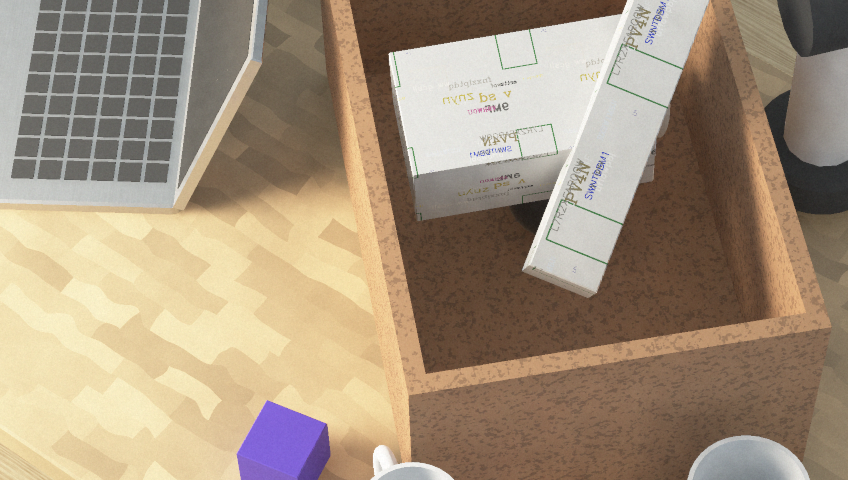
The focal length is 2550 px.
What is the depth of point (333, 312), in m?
1.753
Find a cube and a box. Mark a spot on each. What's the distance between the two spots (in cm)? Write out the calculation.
Cube: pixel (284, 446), depth ≈ 164.5 cm
Box: pixel (496, 114), depth ≈ 163.2 cm
Offset across the image ≈ 25.4 cm
Depth offset = 164.5 - 163.2 = 1.3 cm
Total distance = √(offset across the image² + depth offset²) = √(25.4² + 1.3²) = 25.4 cm
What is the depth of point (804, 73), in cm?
170.3
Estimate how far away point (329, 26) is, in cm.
174.0
